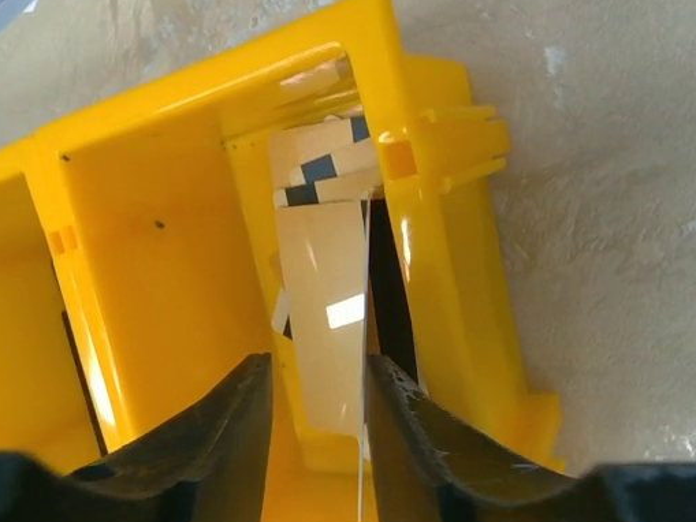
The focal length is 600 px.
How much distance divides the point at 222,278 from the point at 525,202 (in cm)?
11.2

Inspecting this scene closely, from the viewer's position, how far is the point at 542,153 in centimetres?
18.2

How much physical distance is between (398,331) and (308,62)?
9.8cm

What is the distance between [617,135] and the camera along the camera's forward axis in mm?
171

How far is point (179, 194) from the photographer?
209mm

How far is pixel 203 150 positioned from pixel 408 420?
15.3 centimetres

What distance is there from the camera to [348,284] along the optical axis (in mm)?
204

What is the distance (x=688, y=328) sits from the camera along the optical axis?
174 mm

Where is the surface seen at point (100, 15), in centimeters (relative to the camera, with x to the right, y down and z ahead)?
(-10.9, -10.8, 25.6)

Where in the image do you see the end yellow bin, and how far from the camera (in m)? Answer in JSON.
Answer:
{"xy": [458, 272], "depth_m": 0.134}

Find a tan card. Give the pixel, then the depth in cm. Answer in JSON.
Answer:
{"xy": [322, 299], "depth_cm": 21.1}

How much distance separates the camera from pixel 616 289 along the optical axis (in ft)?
0.594

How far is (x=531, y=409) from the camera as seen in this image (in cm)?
18.7

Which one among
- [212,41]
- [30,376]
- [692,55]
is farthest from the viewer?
[30,376]

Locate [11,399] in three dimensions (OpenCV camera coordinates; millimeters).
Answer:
(-156, 64, 266)

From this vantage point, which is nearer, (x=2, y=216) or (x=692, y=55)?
(x=692, y=55)

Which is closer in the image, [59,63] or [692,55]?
[692,55]

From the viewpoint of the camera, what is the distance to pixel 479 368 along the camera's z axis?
14.1 centimetres
